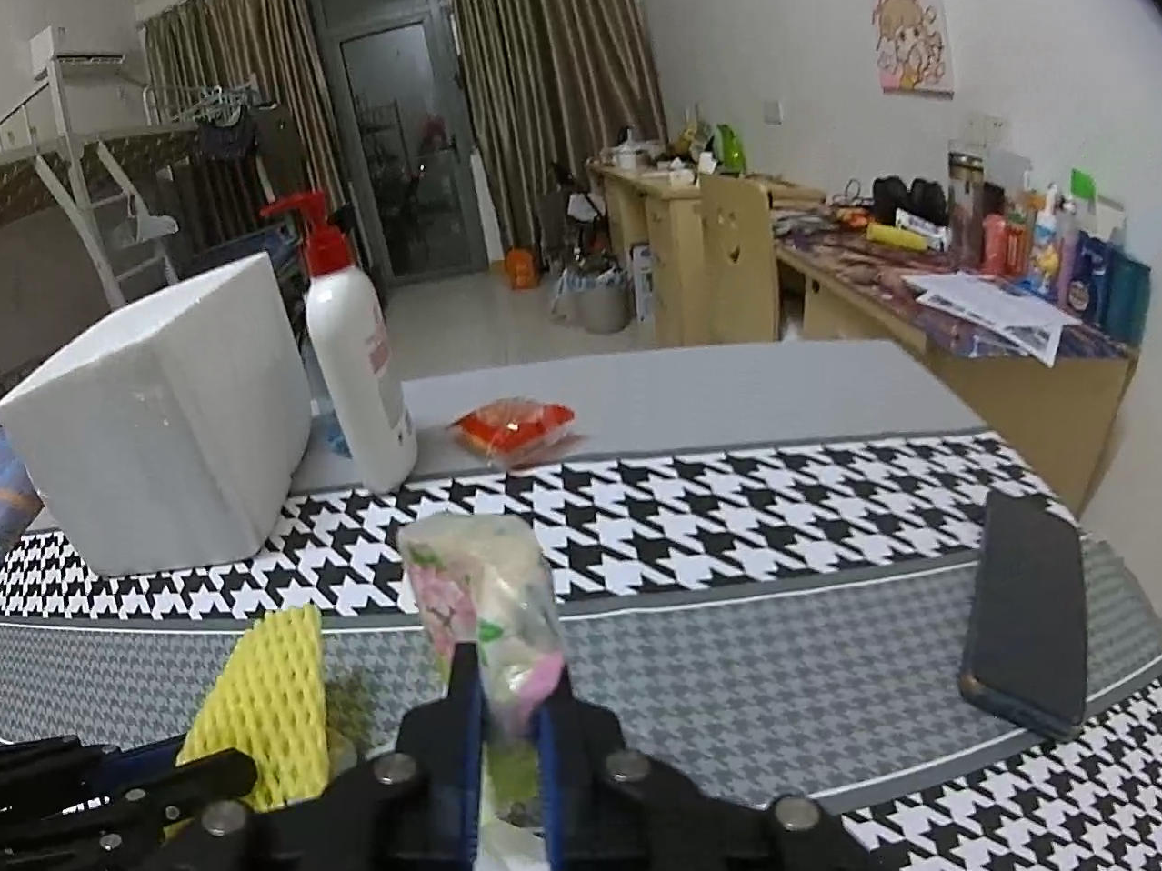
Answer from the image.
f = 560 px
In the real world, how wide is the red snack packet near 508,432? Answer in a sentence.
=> The span of the red snack packet near 508,432 from edge to edge is 66 millimeters.
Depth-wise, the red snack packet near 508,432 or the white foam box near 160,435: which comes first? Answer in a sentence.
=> Between the red snack packet near 508,432 and the white foam box near 160,435, the one closer to the camera is the white foam box.
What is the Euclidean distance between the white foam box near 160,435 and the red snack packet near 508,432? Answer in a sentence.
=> The Euclidean distance from the white foam box near 160,435 to the red snack packet near 508,432 measures 214 millimeters.
